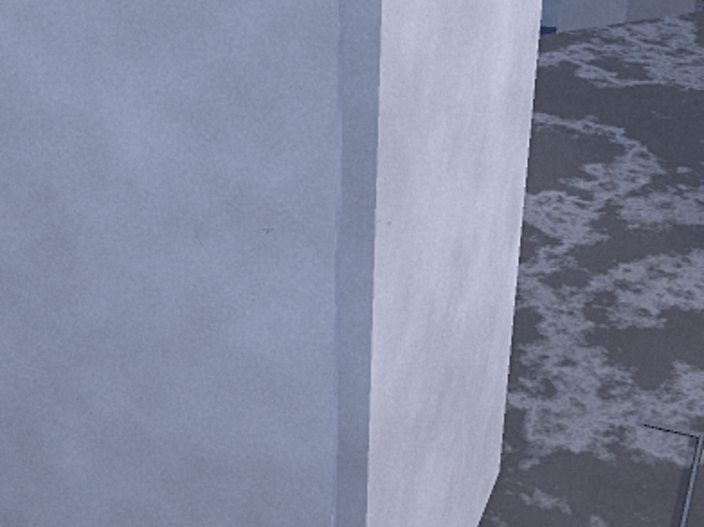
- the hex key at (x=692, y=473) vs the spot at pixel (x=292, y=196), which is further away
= hex key at (x=692, y=473)
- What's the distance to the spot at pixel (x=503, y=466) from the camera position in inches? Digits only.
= 21.7
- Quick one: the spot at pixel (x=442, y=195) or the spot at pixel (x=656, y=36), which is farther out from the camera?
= spot at pixel (x=656, y=36)
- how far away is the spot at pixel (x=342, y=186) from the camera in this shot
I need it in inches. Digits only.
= 11.3
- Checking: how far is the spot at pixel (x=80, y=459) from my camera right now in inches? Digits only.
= 14.0
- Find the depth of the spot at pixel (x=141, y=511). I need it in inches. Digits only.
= 14.1
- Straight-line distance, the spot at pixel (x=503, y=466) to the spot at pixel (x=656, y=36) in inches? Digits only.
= 23.7
